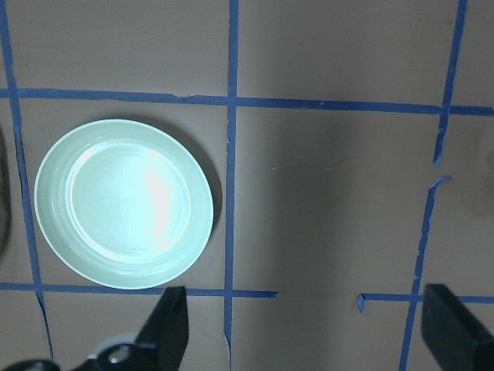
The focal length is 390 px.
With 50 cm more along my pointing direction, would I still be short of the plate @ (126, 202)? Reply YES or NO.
NO

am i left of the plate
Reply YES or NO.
NO

